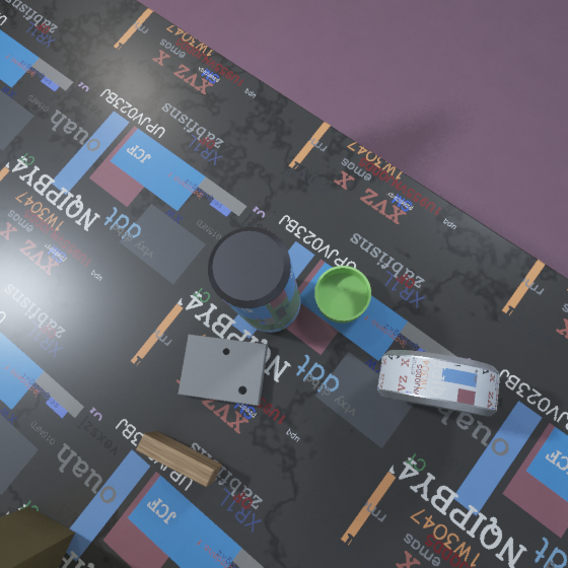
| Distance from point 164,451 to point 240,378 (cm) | 8.2 |
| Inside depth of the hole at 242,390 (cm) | 0.9 |
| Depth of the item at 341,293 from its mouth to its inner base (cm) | 1.5 |
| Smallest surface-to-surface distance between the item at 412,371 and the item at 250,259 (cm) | 7.7 |
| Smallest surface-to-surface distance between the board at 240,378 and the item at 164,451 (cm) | 3.6 |
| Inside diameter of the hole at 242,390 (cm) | 0.7 |
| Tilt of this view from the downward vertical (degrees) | 13 |
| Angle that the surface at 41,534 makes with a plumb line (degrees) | 0 |
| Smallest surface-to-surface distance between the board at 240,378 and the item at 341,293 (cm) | 5.4 |
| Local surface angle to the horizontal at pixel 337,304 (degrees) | 0 |
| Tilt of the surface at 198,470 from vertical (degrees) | 89 |
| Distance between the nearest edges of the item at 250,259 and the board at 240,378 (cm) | 1.1 |
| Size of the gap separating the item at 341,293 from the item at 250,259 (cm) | 1.3 |
